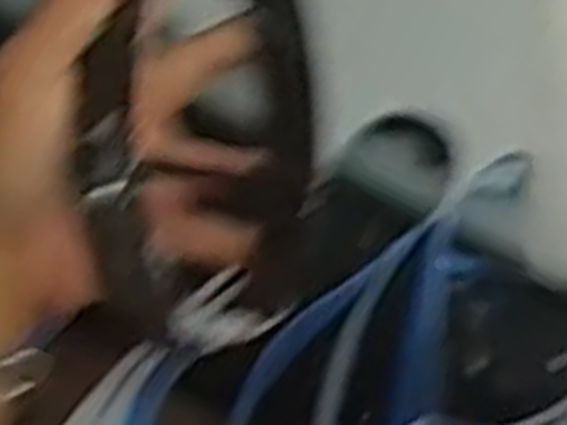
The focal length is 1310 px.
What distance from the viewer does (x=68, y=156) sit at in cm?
44.1

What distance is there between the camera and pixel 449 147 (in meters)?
0.649

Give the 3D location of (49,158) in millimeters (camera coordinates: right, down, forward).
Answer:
(-75, -18, 437)

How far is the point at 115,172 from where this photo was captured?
43.2cm

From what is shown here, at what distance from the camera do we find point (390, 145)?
0.663 meters

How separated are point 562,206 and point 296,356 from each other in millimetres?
250

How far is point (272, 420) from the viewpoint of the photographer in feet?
2.039

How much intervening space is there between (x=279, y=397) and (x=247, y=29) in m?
0.186

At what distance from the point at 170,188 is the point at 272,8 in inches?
3.25

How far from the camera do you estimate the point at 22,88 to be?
1.419 feet

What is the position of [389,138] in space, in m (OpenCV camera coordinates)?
(0.053, -0.038, 0.665)

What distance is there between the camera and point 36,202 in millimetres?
437

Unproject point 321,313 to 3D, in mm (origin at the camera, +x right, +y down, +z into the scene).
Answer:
(18, 47, 625)

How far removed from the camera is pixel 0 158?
42.9cm

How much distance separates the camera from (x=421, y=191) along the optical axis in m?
0.659

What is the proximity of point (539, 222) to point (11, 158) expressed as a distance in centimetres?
16.8
